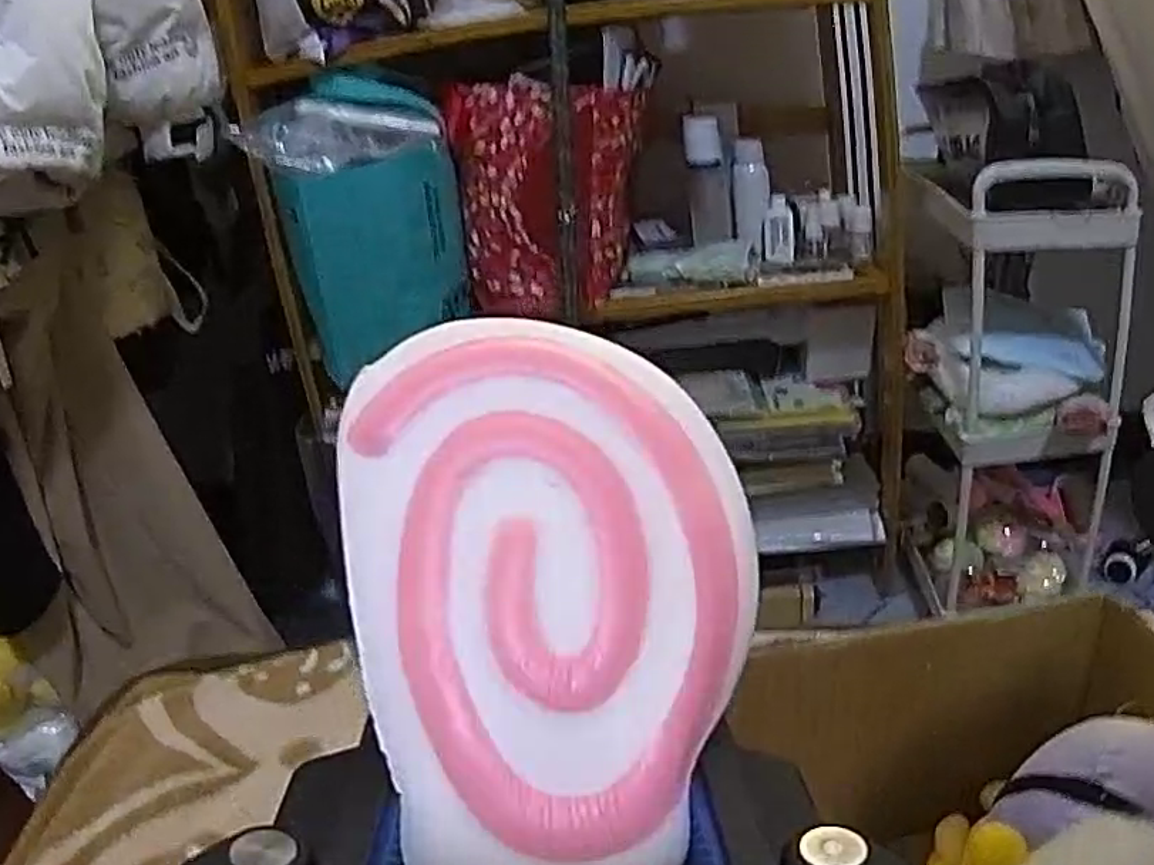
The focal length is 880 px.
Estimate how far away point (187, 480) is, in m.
1.019
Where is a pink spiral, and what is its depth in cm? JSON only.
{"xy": [554, 825], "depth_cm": 8.8}
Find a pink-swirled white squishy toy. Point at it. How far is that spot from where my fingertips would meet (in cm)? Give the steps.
Where the fingertips would meet: pixel (543, 688), depth ≈ 13.1 cm
Pink-swirled white squishy toy: pixel (545, 517), depth ≈ 10.0 cm
Ahead = object depth − fingertip depth = 10.0 − 13.1 = -3.1 cm
Right of the fingertips ≈ 0.0 cm
Down from the fingertips ≈ -2.8 cm
Straight-line distance = √(ahead² + right² + down²) = √((-3.1)² + 0.0² + (-2.8)²) = 4.2 cm
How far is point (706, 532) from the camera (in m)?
0.101
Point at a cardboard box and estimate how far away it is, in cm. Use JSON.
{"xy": [901, 723], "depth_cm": 27.6}
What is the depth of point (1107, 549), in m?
1.010
